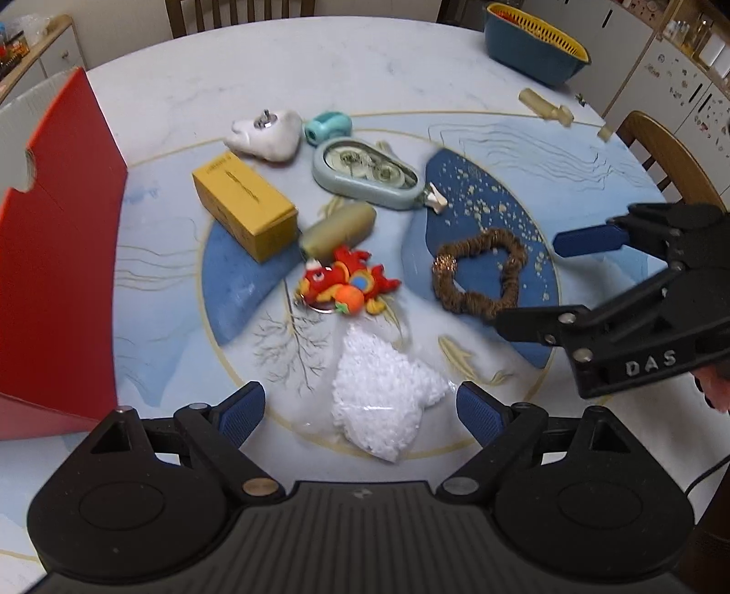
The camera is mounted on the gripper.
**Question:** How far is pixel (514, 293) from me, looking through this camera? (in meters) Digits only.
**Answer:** 0.202

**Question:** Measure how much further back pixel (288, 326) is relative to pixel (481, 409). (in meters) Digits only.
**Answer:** 0.072

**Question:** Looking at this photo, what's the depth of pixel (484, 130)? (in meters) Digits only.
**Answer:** 0.289

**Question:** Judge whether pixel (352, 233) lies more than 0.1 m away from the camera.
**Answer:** Yes.

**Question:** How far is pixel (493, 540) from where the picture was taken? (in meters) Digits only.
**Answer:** 0.044

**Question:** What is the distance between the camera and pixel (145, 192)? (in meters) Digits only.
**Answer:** 0.214

